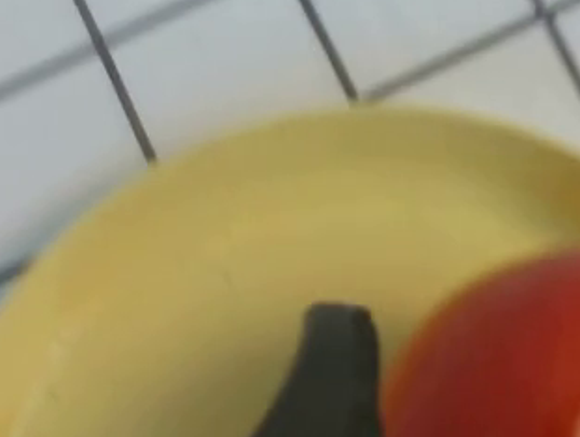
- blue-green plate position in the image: no blue-green plate in this image
- camera depth of the spot at (207,314): 0.252 m
- the spot at (368,60) z-depth: 0.263 m
